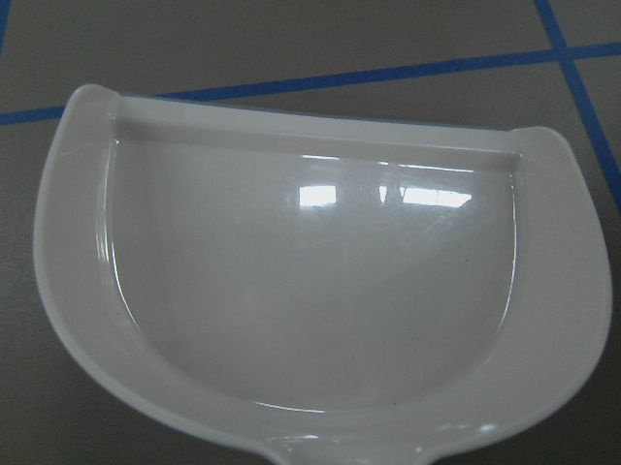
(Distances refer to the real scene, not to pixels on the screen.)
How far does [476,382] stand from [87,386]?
199 mm

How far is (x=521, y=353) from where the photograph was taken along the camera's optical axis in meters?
0.219

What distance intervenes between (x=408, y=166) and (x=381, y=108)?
5.0 cm

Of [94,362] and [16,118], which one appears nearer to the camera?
[94,362]

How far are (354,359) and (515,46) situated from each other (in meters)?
0.239

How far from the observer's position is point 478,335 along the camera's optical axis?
23.5 cm

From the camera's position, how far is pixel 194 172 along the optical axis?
262mm

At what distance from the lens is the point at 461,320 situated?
0.238m

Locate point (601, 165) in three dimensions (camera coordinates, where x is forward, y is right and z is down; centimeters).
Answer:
(27.2, 17.6, -4.2)

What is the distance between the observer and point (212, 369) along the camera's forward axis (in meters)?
0.226

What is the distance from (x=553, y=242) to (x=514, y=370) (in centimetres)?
7.5

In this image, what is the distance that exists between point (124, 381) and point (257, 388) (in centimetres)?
6.5

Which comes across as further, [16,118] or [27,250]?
[16,118]

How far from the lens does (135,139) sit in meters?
0.267

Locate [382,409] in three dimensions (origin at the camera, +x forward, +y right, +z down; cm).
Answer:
(21.8, 3.5, 8.4)

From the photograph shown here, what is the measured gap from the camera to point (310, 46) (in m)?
0.314

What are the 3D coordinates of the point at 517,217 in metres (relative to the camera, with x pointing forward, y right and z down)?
(0.259, 0.119, -0.010)

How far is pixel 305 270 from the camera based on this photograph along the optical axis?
244mm

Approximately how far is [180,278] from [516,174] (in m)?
0.202

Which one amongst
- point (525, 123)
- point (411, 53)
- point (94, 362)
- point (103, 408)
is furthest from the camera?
point (411, 53)

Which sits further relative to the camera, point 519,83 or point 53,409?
point 519,83

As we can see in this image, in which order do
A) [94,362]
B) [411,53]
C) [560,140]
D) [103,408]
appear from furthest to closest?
1. [411,53]
2. [560,140]
3. [103,408]
4. [94,362]

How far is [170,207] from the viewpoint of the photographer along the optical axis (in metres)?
0.255
